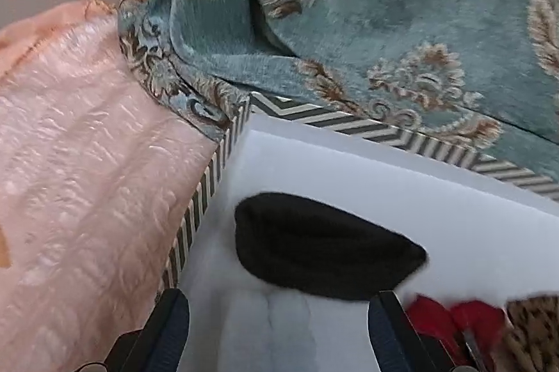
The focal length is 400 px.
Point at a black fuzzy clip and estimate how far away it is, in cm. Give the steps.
Pixel: (321, 248)
Edge pixels: (313, 295), (338, 209)
Size in the image = sqrt((338 - 313)^2 + (295 - 209)^2) = 90 px
Actual size ≈ 4.9 cm
Depth = focal length * actual size / size in the image = 400 * 4.9 / 90 = 21.8 cm
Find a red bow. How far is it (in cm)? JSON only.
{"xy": [449, 322], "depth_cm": 20.3}
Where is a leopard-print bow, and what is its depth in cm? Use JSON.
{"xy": [538, 338], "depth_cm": 18.8}
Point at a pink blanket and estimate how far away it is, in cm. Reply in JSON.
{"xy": [79, 214], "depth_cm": 23.9}
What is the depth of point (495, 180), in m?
0.28
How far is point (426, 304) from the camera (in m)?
0.21
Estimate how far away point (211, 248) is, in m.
0.23
